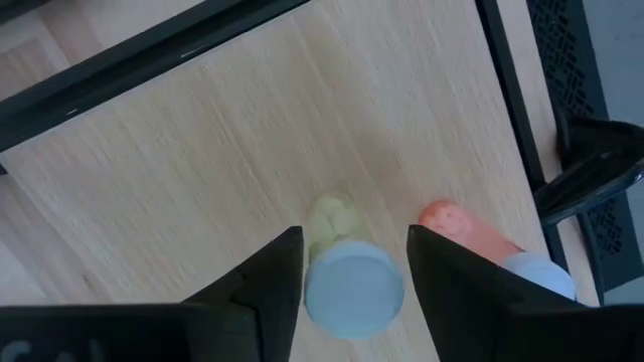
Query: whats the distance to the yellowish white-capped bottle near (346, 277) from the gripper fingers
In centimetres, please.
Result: 2.6 centimetres
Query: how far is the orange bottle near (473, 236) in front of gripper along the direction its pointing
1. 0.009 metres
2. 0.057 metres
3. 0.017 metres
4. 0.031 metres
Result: 4.
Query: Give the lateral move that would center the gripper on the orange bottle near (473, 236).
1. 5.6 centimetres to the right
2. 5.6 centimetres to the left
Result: 1.
